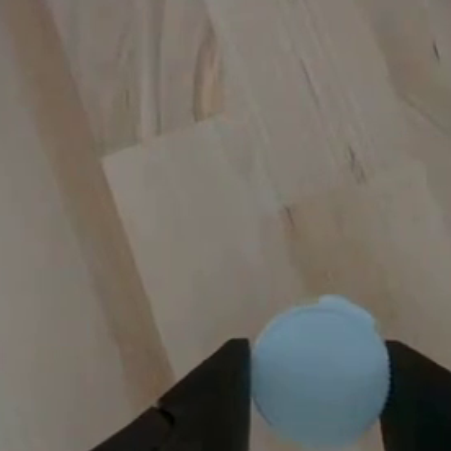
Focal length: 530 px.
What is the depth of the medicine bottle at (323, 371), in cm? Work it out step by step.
True span ~ 2.5 cm
Edges: (250, 371), (389, 371)
Apparent span = 389 - 250 = 139 px
Depth = focal length * true span / apparent span = 530 * 2.5 / 139 = 9.5 cm
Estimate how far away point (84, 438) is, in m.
0.168
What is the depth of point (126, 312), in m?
0.169
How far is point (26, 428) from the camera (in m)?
0.169
